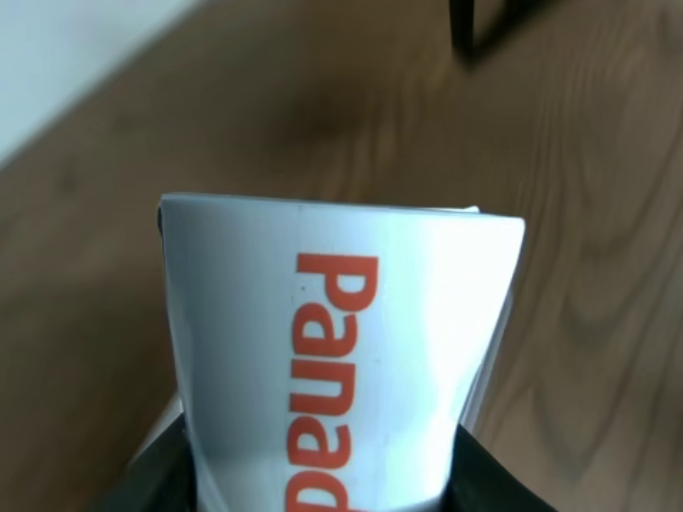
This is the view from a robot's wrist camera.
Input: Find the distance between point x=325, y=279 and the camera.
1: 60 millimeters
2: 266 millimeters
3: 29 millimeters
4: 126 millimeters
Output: 1
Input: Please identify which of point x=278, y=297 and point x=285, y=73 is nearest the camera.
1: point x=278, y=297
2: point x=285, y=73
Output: 1
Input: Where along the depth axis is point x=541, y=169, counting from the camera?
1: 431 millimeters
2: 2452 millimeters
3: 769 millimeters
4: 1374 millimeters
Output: 1
